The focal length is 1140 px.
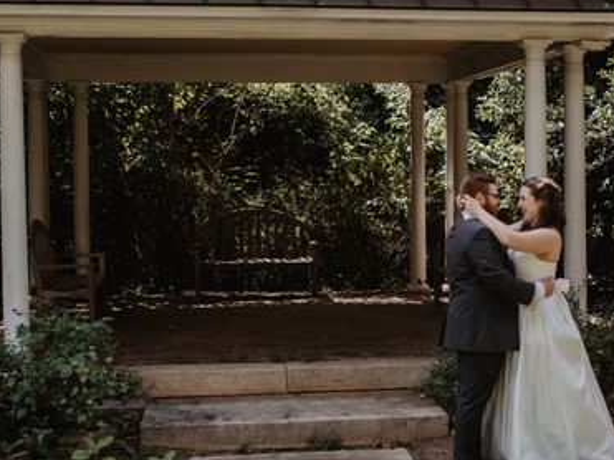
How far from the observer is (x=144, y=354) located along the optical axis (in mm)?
9865

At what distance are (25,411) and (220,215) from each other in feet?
25.4

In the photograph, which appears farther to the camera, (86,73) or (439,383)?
(86,73)

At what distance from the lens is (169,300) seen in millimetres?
14708

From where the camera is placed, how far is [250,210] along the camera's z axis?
49.3ft

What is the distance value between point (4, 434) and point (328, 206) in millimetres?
9134

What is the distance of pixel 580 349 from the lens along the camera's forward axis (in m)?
6.98

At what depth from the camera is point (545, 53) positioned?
32.4 ft

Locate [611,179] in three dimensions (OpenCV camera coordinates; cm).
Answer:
(383, -64, 1417)

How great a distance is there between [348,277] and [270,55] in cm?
427

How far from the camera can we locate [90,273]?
1065cm

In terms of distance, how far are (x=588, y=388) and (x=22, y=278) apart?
4483 mm

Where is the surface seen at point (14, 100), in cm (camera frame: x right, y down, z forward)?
(-224, -100, 900)

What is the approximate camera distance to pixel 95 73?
515 inches

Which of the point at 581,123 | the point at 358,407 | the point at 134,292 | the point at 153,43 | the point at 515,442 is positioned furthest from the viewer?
the point at 134,292

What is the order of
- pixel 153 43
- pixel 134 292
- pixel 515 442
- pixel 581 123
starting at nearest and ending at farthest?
1. pixel 515 442
2. pixel 581 123
3. pixel 153 43
4. pixel 134 292

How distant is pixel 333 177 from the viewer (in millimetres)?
16943

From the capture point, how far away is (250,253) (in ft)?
49.0

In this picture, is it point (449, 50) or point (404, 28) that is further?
point (449, 50)

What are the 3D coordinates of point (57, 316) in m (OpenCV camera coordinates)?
(-1.78, 0.62, 8.30)

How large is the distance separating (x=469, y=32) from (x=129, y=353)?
3.96 metres

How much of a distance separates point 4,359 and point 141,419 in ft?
3.44
